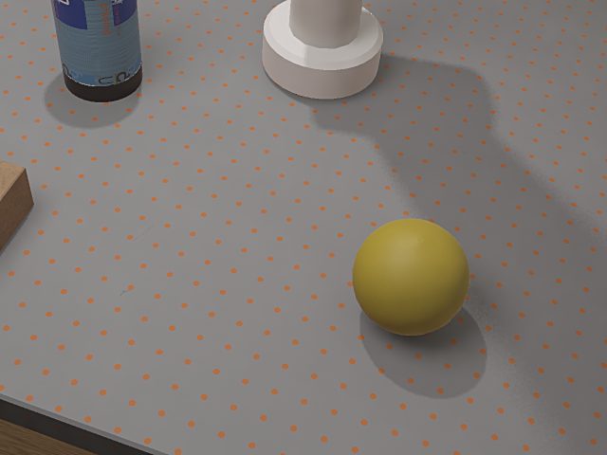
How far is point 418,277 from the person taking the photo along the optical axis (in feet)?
1.571

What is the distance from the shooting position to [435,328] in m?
0.500

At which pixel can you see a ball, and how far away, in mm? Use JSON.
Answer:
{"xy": [411, 277], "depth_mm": 479}

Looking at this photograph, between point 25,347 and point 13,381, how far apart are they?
2.2 centimetres

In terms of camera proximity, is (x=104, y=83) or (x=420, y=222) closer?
(x=420, y=222)

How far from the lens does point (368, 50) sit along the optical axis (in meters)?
0.639

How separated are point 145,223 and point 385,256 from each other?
0.166m

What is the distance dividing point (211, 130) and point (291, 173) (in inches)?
2.68

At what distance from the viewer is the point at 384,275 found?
1.587ft

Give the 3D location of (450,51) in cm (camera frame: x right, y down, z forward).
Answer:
(11.5, -13.8, 70.1)

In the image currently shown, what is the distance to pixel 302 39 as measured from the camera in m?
0.637

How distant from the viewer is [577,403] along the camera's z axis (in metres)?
0.505

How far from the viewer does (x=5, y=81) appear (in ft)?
2.104

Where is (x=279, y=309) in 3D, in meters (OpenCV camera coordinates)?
(-0.014, 0.049, 0.531)

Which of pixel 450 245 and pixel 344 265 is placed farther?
pixel 344 265

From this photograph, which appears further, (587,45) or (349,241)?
(587,45)

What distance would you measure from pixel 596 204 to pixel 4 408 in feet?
1.300

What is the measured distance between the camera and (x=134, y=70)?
63.1 centimetres
